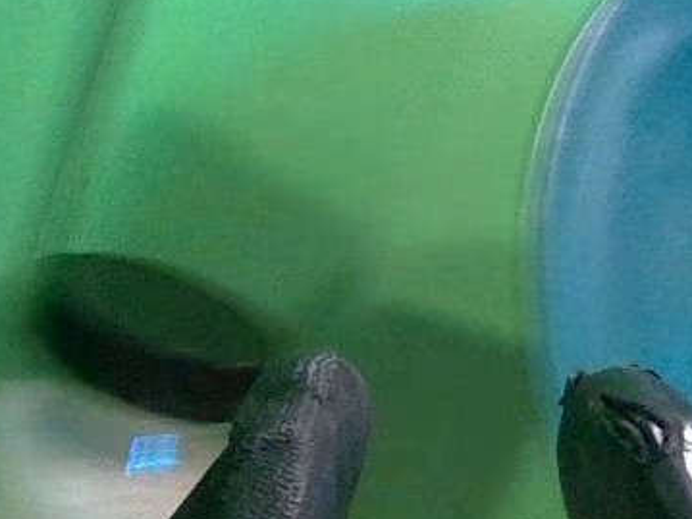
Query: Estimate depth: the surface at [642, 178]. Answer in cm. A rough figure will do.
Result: That's 19 centimetres.
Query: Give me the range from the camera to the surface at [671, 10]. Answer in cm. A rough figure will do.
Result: Approximately 19 centimetres.
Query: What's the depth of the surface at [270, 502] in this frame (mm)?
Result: Roughly 68 millimetres.
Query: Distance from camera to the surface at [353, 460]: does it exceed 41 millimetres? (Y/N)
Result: Y
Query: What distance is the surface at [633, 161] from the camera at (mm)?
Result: It's roughly 187 millimetres from the lens.
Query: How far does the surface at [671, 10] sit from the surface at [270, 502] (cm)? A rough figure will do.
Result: Close to 17 centimetres.
